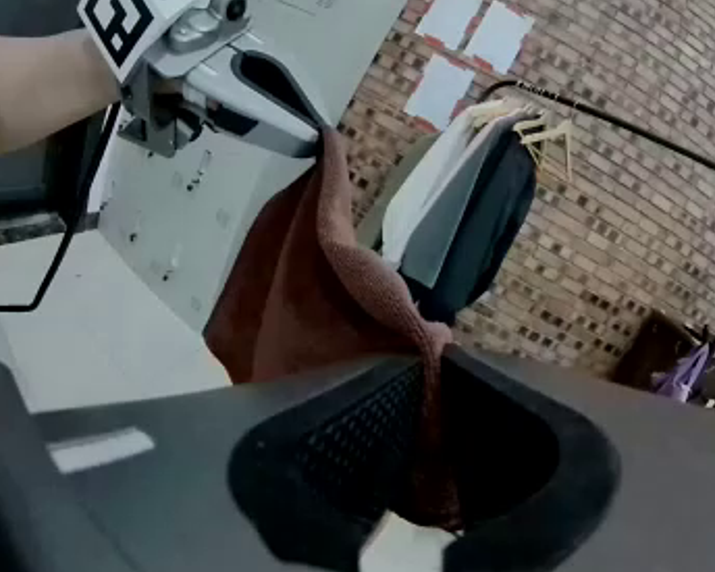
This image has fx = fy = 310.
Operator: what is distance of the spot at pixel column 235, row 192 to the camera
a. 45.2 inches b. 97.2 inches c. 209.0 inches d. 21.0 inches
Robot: a.
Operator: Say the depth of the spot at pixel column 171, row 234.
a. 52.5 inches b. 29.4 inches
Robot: a.
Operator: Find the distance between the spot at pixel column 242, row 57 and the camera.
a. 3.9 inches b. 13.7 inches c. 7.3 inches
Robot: c.
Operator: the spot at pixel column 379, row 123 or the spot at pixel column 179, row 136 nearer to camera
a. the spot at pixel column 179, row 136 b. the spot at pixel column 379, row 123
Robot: a.
